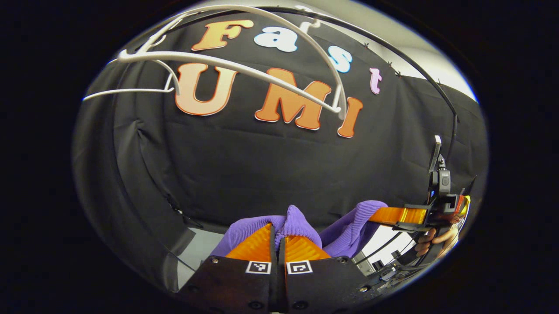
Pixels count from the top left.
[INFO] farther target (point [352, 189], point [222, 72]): point [352, 189]
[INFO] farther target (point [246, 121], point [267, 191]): point [267, 191]
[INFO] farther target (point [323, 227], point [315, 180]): point [323, 227]
